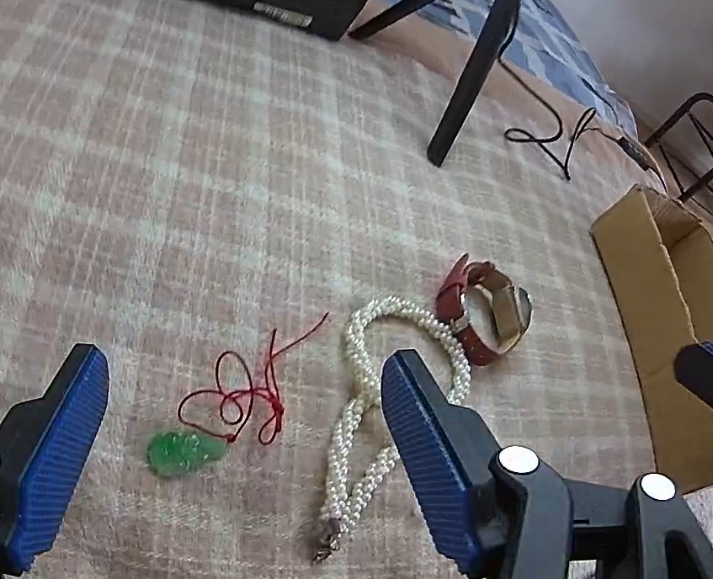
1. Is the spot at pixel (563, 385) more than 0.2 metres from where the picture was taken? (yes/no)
Yes
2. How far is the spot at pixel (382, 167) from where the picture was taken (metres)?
0.327 metres
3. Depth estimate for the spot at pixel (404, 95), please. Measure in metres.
0.385 metres
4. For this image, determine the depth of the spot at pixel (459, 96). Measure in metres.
0.354 metres
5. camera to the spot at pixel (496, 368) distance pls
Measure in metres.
0.294 metres
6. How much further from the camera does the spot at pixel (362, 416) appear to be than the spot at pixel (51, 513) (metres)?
0.165 metres
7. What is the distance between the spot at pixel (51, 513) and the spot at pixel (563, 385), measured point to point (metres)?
0.312 metres
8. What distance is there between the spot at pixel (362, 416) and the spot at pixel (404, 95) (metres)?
0.258 metres
